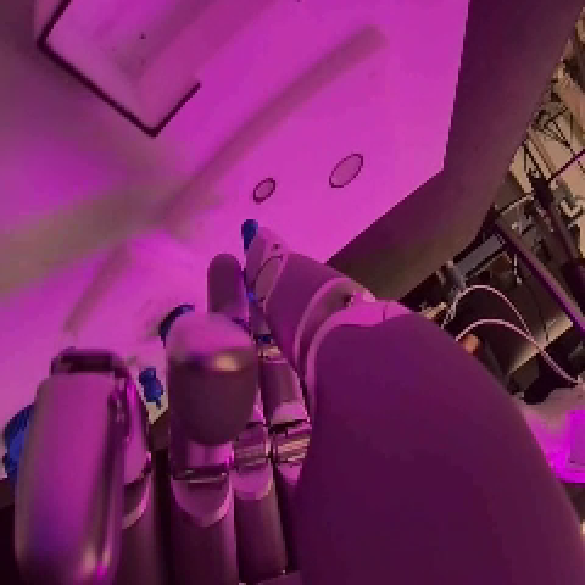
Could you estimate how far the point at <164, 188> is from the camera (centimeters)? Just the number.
12.9
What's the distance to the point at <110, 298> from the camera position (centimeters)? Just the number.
14.3
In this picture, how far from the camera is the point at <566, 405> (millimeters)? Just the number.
359
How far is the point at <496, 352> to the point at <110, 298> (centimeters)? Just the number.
160.2
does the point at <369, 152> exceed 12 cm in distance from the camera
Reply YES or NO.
YES
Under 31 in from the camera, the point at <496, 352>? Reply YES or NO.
NO
